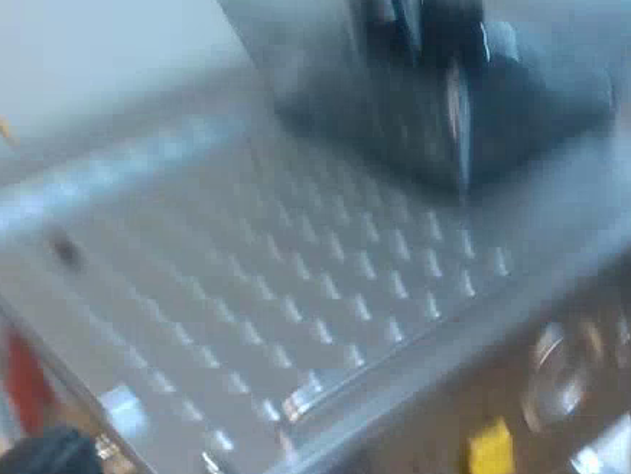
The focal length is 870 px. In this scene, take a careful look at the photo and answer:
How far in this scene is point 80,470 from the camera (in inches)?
4.34

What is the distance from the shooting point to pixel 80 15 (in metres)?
0.57

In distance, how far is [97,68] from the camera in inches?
23.44

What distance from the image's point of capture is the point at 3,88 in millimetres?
571

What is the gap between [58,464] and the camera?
10.4 cm

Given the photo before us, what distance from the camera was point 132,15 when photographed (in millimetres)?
592

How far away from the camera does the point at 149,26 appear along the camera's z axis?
0.60 meters
